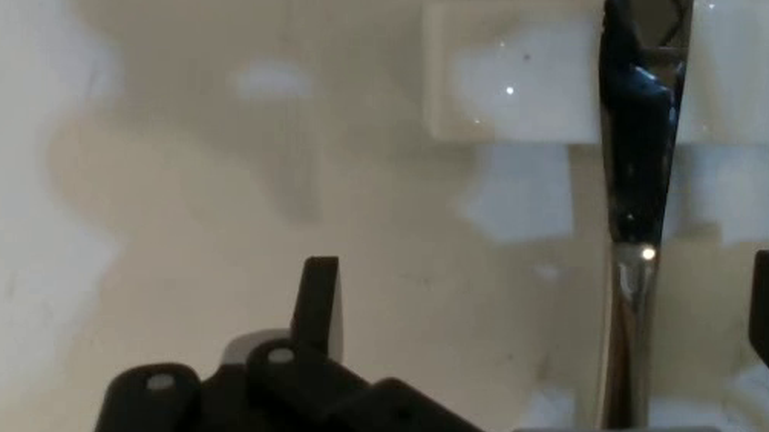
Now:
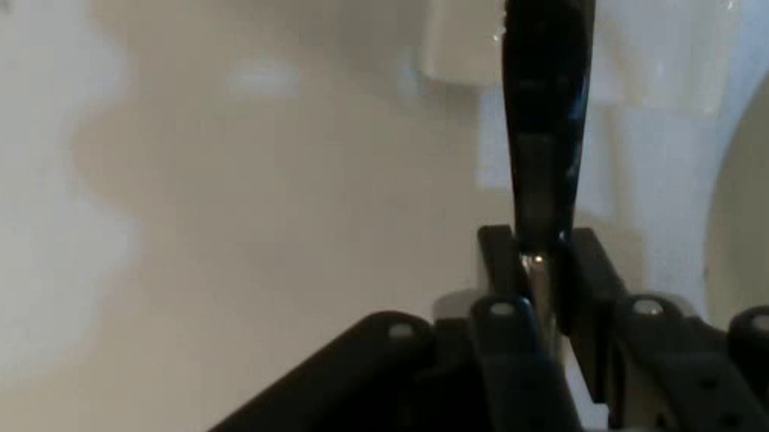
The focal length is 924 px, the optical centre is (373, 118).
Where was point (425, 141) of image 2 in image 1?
[443, 206]
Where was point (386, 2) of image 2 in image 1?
[378, 55]
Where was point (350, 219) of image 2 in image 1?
[370, 303]
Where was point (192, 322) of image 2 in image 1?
out of view
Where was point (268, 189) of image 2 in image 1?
[273, 280]
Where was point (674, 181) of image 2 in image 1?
[737, 217]
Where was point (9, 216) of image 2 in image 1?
out of view
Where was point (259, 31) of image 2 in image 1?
[237, 106]
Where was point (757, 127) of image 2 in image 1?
out of view
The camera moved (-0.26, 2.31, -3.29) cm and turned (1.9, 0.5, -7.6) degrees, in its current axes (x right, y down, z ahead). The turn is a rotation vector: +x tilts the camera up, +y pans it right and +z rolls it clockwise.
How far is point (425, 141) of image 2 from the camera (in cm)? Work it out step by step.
Same point in image 1: (443, 206)
Lens distortion: small
Corrected for the turn = (443, 206) rotated by (-1.9, -0.5, 7.6) degrees = (421, 245)
Parallax in y = 245 - 141 = 104 px
Pixels from centre = 245 - 118 = 127 px
Depth = (focal length * move down - pixels from centre * move ahead) / parallax = (924 * 2.31 - 127 * (-3.29)) / 104 = (2134.44 - (-417.83)) / 104 = 2552.27 / 104 = 24.5 cm
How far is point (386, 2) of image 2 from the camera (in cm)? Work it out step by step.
Same point in image 1: (378, 55)
Lens distortion: small
Corrected for the turn = (378, 55) rotated by (-1.9, -0.5, 7.6) degrees = (376, 86)
Parallax in y = 86 - 2 = 84 px
Pixels from centre = 86 - 118 = -32 px
Depth = (focal length * move down - pixels from centre * move ahead) / parallax = (924 * 2.31 - (-32) * (-3.29)) / 84 = (2134.44 - 105.28) / 84 = 2029.16 / 84 = 24.2 cm
